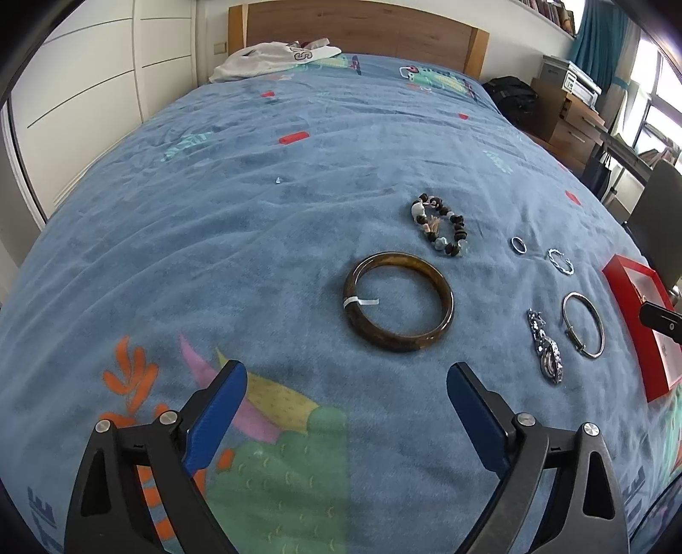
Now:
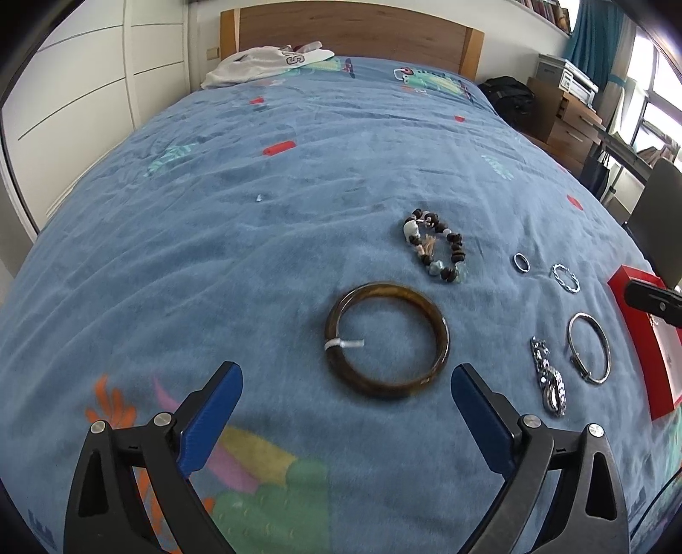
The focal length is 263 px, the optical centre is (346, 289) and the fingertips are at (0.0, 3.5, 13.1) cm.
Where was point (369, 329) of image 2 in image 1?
[382, 291]
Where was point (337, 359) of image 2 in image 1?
[355, 314]
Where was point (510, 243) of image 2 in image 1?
[508, 227]
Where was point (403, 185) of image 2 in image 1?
[410, 173]
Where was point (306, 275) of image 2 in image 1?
[326, 245]
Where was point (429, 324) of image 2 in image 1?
[436, 291]
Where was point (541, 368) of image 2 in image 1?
[537, 337]
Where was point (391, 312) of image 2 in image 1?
[401, 278]
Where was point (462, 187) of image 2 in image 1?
[465, 177]
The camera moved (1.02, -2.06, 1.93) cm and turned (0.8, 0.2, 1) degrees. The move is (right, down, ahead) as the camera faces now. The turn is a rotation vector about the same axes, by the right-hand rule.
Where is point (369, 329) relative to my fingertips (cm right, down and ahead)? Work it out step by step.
Same point in image 1: (382, 291)
Lens distortion: small
Without the rotation = (382, 291) rotated by (-0.8, -0.2, -1) degrees = (381, 294)
Shift in y = 294 - 329 = -35 px
Pixels from centre = 294 - 289 = 5 px
Depth = (focal length · move down - pixels from centre · move ahead) / shift = (263 · (-2.06) - 5 · 1.93) / (-35) = (-541.78 - 9.65) / (-35) = -551.43 / (-35) = 15.8 cm
Right of the camera = (x - centre x) · depth / focal length = (369 - 346) · 15.8 / 263 = 1.4 cm
Down from the camera = (y - centre y) · depth / focal length = (329 - 289) · 15.8 / 263 = 2.4 cm
From the fingertips = (right, down, depth) - fingertips = (1.4, 2.4, 15.8) - (0.0, 3.5, 13.1) = (1.4, -1.1, 2.7) cm
Between the fingers? no
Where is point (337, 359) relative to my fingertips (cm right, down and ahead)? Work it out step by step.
Same point in image 1: (355, 314)
Lens distortion: small
Without the rotation = (355, 314) rotated by (-0.8, -0.2, -1) degrees = (355, 318)
Shift in y = 318 - 359 = -41 px
Pixels from centre = 318 - 289 = 29 px
Depth = (focal length · move down - pixels from centre · move ahead) / shift = (263 · (-2.06) - 29 · 1.93) / (-41) = (-541.78 - 55.97) / (-41) = -597.75 / (-41) = 14.6 cm
Right of the camera = (x - centre x) · depth / focal length = (337 - 346) · 14.6 / 263 = -0.5 cm
Down from the camera = (y - centre y) · depth / focal length = (359 - 289) · 14.6 / 263 = 3.9 cm
From the fingertips = (right, down, depth) - fingertips = (-0.5, 3.9, 14.6) - (0.0, 3.5, 13.1) = (-0.5, 0.4, 1.5) cm
Between the fingers? maybe
